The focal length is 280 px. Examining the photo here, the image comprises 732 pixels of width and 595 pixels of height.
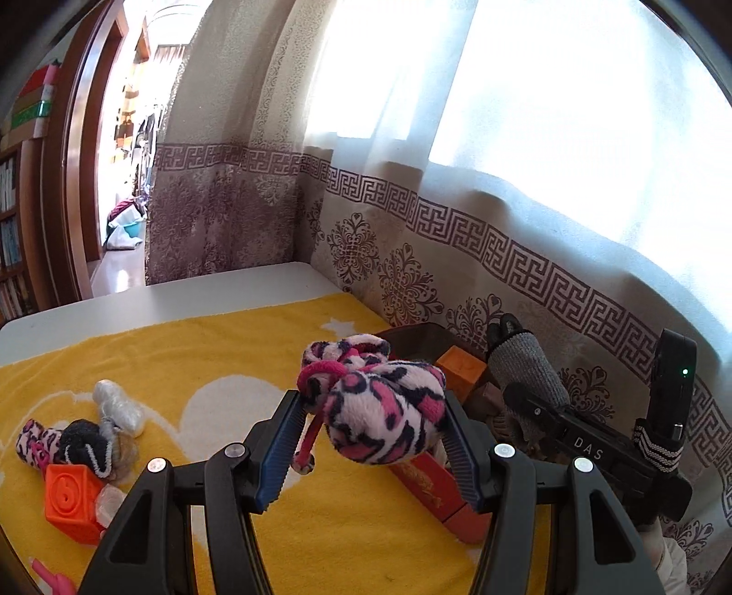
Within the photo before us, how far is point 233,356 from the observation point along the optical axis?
0.33 meters

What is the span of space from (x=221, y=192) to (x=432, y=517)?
694mm

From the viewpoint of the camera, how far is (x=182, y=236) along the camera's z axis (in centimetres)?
45.0

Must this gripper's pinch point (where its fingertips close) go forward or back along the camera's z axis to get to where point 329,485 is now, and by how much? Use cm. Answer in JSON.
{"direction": "forward", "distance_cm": 9.1}

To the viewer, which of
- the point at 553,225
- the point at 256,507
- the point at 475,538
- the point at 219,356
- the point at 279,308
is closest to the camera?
the point at 256,507

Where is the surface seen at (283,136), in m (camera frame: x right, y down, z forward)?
(-0.165, -0.353, 0.431)

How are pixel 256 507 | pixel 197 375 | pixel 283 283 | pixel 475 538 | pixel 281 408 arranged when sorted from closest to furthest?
pixel 256 507 → pixel 281 408 → pixel 475 538 → pixel 197 375 → pixel 283 283

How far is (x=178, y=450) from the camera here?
0.20m

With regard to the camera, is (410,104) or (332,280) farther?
(332,280)

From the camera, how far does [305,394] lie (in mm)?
108

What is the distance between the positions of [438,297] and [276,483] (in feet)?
1.18

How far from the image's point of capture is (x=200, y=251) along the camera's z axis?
521 mm

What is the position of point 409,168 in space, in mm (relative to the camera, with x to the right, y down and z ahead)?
(58, -232, 377)

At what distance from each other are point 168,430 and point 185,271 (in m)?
0.41

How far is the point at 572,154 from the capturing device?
194 millimetres

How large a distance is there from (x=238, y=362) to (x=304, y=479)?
175 millimetres

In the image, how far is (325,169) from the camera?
54.1cm

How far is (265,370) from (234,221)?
370 millimetres

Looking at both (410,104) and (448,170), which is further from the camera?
(410,104)

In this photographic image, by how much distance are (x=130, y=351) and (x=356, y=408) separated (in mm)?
375

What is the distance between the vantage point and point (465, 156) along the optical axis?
0.29 metres

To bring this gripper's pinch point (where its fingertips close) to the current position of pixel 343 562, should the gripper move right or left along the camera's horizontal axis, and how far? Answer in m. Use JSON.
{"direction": "left", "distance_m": 0.021}

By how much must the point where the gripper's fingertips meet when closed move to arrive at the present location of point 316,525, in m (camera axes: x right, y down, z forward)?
(-0.044, 0.132, 0.054)

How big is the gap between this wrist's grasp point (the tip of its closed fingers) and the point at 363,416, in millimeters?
47

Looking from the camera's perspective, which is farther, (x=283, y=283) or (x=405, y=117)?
(x=283, y=283)

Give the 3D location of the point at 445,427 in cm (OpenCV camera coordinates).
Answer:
(2.8, 3.9, 9.8)

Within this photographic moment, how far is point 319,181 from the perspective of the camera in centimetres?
56.1
